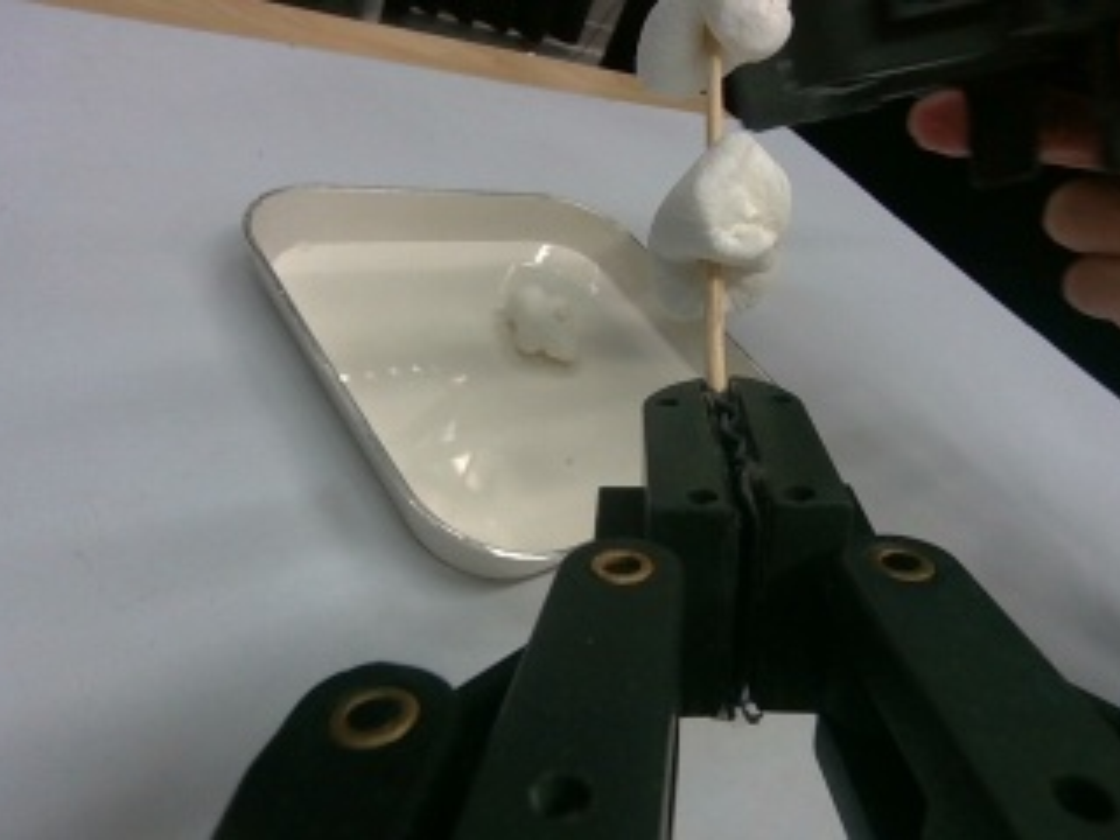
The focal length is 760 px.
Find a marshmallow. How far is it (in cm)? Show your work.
Location: (719, 225)
Endpoints: (663, 206), (774, 247)
Apparent size = sqrt((774 - 663)^2 + (247 - 206)^2) = 118 px
Actual size: about 2.2 cm
Depth = focal length * actual size / apparent size = 760 * 2.2 / 118 = 14.2 cm
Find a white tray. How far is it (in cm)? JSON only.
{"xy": [498, 428], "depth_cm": 22.4}
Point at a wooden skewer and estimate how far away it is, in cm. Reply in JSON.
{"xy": [712, 47], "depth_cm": 15.1}
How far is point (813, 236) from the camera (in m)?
0.46
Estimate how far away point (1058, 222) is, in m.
0.20
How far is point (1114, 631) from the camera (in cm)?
29.4
